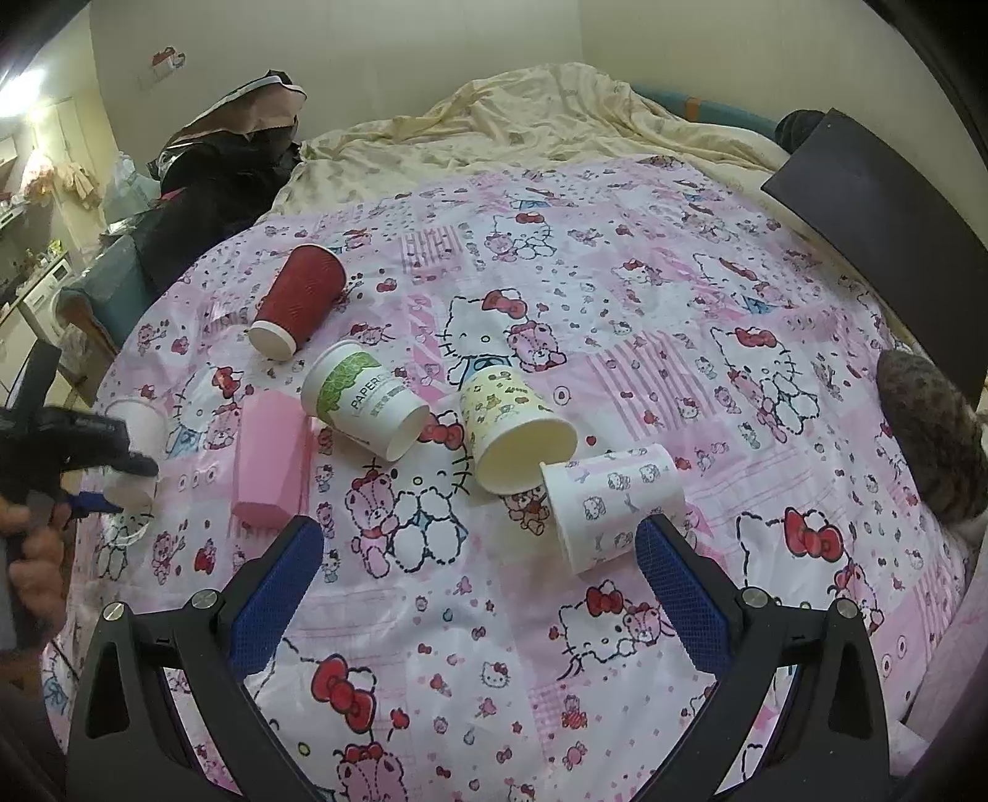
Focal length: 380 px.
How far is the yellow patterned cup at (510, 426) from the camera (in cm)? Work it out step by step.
Real size ≈ 5.9 cm
Edge pixels: (474, 461), (541, 397)
Size in pixels = sqrt((541 - 474)^2 + (461 - 397)^2) = 93 px
Depth = focal length * real size / size in pixels = 380 * 5.9 / 93 = 24.1 cm
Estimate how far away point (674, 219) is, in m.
0.486
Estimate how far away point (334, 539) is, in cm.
25.4
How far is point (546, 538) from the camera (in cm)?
24.0
